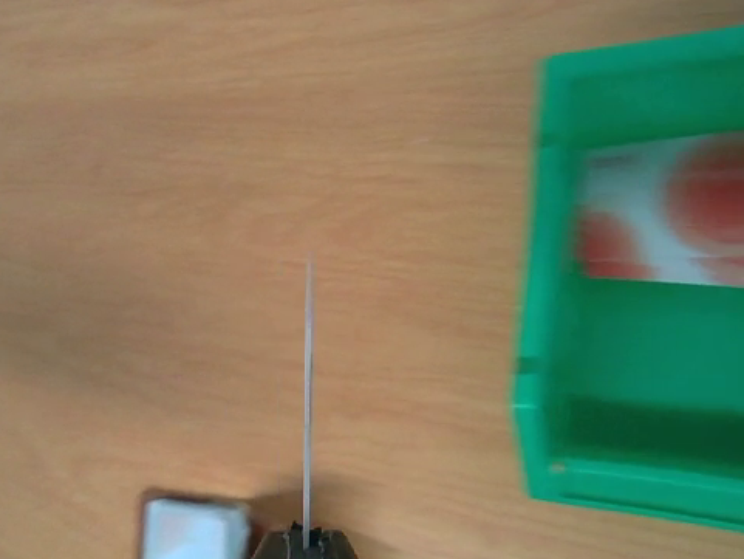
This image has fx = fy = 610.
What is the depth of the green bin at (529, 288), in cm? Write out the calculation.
True span ≈ 18.1 cm
Edge pixels: (656, 41), (656, 516)
Span in pixels = 516 - 41 = 475 px
Distance = focal length × true span / span in pixels = 610 × 18.1 / 475 = 23.2 cm
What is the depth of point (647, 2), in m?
0.296
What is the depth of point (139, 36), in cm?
47.0
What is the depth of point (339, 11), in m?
0.383
